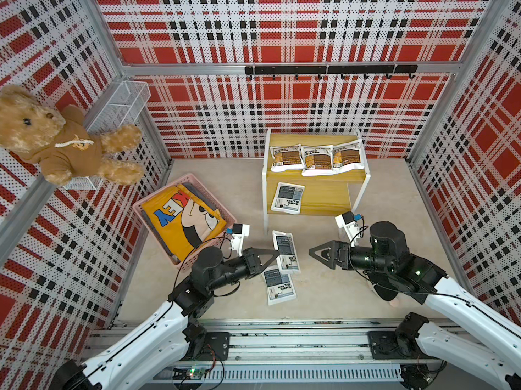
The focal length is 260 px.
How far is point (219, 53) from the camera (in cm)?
89.3
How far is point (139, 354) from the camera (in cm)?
47.0
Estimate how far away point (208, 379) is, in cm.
70.2
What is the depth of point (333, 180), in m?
0.722
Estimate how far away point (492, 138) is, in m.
0.810
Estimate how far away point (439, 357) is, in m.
0.599
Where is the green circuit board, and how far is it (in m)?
(194, 373), 0.702 m
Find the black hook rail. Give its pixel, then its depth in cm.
(318, 70), 91.4 cm
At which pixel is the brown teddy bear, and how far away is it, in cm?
(10, 117), 48.9 cm
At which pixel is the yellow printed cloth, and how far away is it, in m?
(185, 220), 0.949 m
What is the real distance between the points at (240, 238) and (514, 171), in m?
0.797
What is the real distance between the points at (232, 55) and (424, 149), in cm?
91.8
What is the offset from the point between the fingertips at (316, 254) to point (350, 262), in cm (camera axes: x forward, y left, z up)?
-7.6, -7.4, 0.0
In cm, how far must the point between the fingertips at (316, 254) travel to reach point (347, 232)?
11.0
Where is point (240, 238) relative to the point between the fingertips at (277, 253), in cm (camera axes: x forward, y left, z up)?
-2.3, 10.0, 4.6
